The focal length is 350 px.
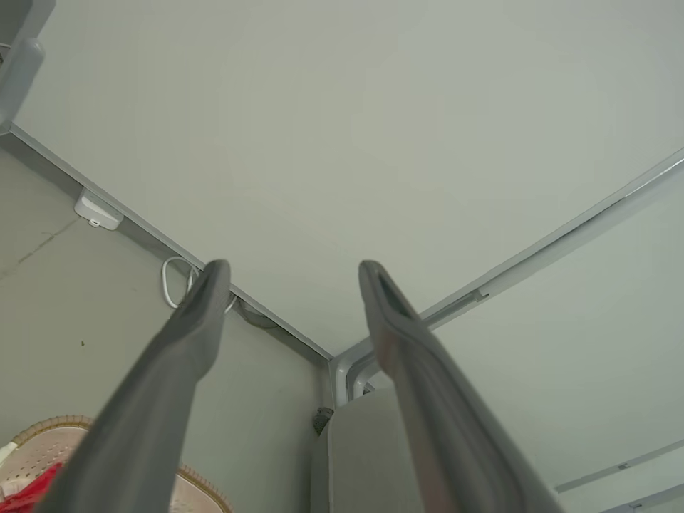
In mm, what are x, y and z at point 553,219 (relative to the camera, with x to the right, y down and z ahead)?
(451, -81, 784)

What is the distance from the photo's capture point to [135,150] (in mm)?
629

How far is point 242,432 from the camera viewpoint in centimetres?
69.7

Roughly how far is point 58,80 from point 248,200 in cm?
40.0

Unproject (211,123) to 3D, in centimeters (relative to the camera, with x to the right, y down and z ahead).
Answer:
(-24.2, -24.7, 61.5)

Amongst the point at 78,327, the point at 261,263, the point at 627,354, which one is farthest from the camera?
the point at 627,354

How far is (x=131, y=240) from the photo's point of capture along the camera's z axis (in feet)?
2.469

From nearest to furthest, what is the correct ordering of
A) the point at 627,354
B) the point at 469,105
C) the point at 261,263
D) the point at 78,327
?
the point at 78,327
the point at 469,105
the point at 261,263
the point at 627,354

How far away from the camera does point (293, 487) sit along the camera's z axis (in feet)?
2.347

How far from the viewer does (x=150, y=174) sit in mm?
657

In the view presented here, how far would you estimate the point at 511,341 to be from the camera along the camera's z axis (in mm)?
988

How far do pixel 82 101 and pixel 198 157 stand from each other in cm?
22.7

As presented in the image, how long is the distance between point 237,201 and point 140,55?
30.6cm

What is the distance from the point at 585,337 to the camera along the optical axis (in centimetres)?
99.1

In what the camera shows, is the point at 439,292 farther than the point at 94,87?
Yes

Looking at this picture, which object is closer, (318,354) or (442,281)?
(442,281)

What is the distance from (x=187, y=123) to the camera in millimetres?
611

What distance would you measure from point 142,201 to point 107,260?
0.140m

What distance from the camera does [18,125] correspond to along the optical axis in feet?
1.902

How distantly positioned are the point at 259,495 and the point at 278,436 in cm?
13.4

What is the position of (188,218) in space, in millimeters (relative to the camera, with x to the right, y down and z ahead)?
(-330, -82, 717)

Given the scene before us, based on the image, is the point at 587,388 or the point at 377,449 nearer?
the point at 377,449

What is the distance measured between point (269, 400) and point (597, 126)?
2.883 ft
